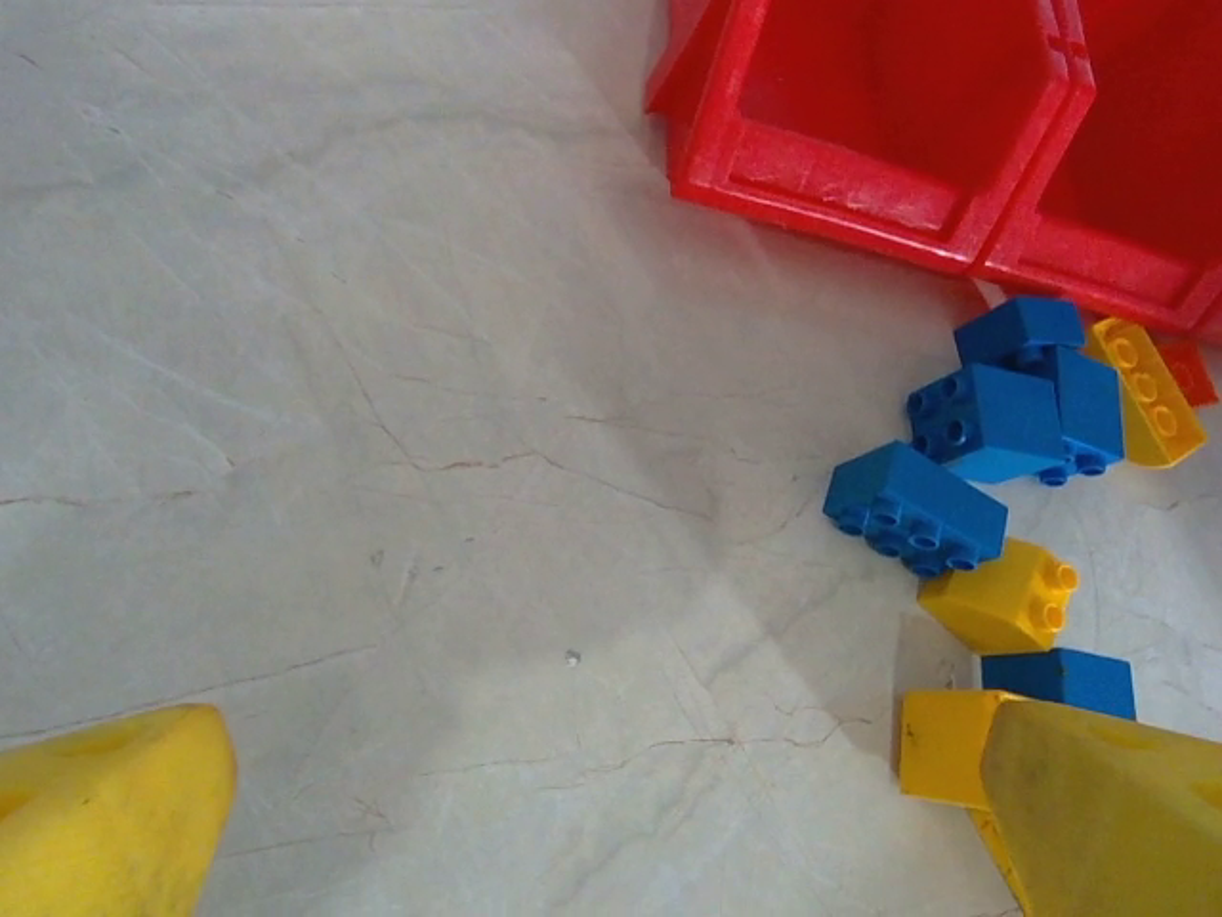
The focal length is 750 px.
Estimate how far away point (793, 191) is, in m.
0.247
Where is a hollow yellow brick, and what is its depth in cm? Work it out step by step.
Position in the image: (1003, 606)
Opposite edges: (967, 645), (1031, 545)
Apparent size = √((1031 − 967)² + (645 − 545)²) = 119 px
Actual size ≈ 4.0 cm
Distance from the camera = focal length × actual size ÷ apparent size = 750 × 4.0 ÷ 119 = 25.2 cm
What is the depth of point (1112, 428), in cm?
27.5
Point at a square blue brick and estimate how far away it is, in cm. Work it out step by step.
Position in the image: (923, 516)
Opposite edges: (838, 466), (995, 558)
Apparent size = √((995 − 838)² + (558 − 466)²) = 182 px
Actual size ≈ 5.6 cm
Distance from the camera = focal length × actual size ÷ apparent size = 750 × 5.6 ÷ 182 = 23.1 cm
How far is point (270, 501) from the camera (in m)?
0.193
